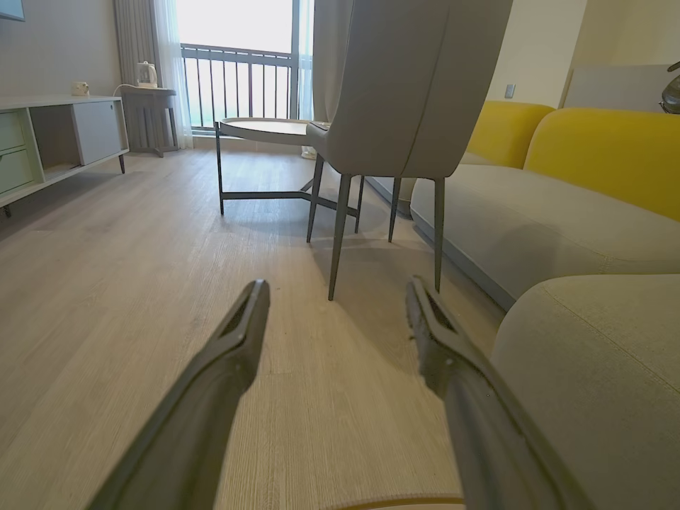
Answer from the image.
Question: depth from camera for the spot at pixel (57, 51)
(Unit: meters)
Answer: 2.155 m

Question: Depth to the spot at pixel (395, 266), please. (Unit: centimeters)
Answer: 139.9 cm

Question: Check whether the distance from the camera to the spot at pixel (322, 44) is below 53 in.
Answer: nope

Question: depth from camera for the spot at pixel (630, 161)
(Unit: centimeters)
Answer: 130.3 cm

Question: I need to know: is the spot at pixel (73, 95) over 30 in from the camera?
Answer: yep

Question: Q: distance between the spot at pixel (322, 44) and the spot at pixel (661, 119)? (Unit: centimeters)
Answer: 268.1 cm

